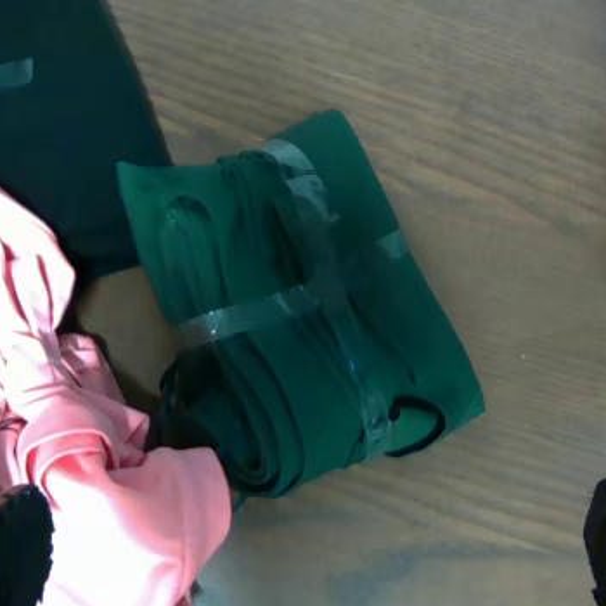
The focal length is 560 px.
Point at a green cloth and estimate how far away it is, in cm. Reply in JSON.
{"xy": [277, 390], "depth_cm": 23.3}
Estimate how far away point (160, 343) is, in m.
0.281
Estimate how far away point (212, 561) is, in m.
0.256
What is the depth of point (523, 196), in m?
0.340
